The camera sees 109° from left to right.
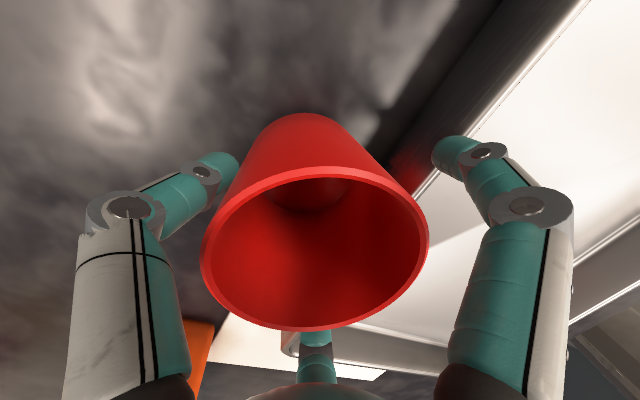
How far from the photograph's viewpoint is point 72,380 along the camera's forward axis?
0.132 feet

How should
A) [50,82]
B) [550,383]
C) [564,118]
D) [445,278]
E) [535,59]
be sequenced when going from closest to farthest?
1. [550,383]
2. [535,59]
3. [50,82]
4. [564,118]
5. [445,278]

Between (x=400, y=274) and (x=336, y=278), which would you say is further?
(x=336, y=278)

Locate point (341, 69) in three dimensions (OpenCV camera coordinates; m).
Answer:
(0.013, -0.078, 0.138)

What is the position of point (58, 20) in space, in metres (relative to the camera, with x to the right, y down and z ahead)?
(-0.127, -0.087, 0.112)

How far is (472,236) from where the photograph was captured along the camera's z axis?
0.22 meters

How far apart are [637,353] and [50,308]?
3.18 metres

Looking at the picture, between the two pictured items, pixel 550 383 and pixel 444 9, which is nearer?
pixel 550 383

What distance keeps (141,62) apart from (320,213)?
0.14m

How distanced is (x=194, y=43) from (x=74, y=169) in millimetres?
116

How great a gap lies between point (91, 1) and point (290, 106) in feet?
0.34

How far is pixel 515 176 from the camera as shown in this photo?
7.4 cm

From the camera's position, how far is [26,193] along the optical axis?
155mm

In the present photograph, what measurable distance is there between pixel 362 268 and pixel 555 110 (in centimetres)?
17.4

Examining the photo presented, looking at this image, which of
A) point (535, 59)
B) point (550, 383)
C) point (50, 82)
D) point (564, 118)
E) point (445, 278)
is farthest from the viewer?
point (445, 278)

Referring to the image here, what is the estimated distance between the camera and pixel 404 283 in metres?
0.10

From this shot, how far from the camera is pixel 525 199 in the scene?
0.06 meters

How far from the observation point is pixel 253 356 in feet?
0.96

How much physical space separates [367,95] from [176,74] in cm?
11.2

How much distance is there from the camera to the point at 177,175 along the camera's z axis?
0.287ft

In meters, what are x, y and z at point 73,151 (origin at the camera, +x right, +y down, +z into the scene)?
(-0.154, -0.030, 0.145)

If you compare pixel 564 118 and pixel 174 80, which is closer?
pixel 174 80

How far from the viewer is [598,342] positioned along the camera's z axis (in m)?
1.20
